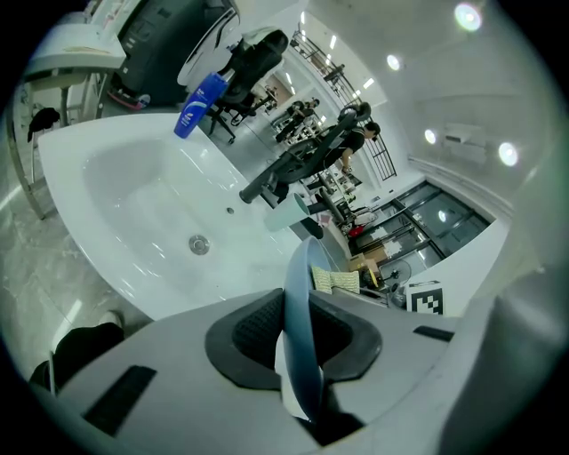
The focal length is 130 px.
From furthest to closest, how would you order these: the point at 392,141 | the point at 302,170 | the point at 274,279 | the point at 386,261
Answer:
1. the point at 392,141
2. the point at 386,261
3. the point at 302,170
4. the point at 274,279

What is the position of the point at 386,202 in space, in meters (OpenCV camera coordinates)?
(3.987, -0.948, 4.698)

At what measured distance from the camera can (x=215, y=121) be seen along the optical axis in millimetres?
1097

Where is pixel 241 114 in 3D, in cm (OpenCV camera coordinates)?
(-48.8, -117.0, 112.8)

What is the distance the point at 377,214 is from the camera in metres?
4.78

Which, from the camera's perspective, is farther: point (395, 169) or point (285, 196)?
point (395, 169)

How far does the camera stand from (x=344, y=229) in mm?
4790

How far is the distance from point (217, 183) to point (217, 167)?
0.06 meters

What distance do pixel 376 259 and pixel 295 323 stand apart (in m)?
4.69

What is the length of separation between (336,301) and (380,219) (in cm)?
568.1

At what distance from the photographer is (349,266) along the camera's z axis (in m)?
3.24

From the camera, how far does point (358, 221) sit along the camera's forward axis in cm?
463.0

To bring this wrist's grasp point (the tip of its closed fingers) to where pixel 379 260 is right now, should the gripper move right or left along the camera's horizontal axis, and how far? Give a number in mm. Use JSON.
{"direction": "right", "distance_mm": 2818}

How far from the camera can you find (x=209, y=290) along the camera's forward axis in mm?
292

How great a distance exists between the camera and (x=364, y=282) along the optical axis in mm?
2681

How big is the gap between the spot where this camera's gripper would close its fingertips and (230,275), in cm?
30.9

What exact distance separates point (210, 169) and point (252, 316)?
37.2 centimetres

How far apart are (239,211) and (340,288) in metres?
0.30

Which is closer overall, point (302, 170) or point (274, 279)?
point (274, 279)

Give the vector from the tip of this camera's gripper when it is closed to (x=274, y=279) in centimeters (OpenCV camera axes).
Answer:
(-5.5, 13.5, 33.6)

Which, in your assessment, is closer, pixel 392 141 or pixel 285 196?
pixel 285 196

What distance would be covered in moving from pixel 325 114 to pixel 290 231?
5862mm

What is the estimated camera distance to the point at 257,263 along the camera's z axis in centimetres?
42.0

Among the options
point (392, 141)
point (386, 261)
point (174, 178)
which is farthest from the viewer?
point (392, 141)

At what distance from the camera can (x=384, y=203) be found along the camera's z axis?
4.72 metres

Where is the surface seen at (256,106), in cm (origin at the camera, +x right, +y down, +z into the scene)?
(-31.8, -121.2, 107.6)

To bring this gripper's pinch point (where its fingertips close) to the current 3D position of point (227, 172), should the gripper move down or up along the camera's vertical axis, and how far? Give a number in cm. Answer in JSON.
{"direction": "up", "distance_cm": 20.7}
